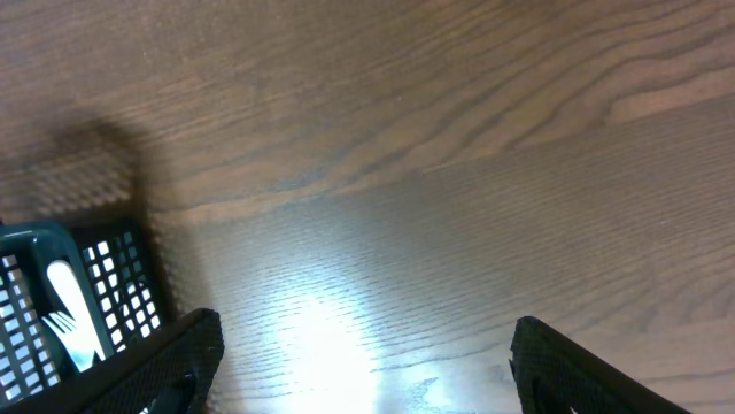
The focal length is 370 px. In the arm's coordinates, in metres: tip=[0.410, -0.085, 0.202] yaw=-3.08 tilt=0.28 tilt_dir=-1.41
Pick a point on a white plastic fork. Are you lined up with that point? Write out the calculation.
White plastic fork: pixel (72, 337)
Spot straight below the gripper: (373, 210)
Error right in the image ~ -0.264 m
Error up in the image ~ -0.115 m
Image right, in the arm's axes = (cos(yaw), sin(yaw)) = (cos(-3.08), sin(-3.08)) = (-0.998, -0.062)
Image up, in the arm's axes = (-sin(yaw), cos(yaw)) = (0.062, -0.998)
Move = error right * image right + error up * image up = -0.264 * (-0.998, -0.062) + (-0.115) * (0.062, -0.998) = (0.256, 0.131) m
Target = tip + move = (0.410, -0.085) + (0.256, 0.131) = (0.666, 0.046) m
Length of the move = sqrt(0.256**2 + 0.131**2) = 0.288 m
Lined up (within 0.02 m)? 0.288 >= 0.02, so no
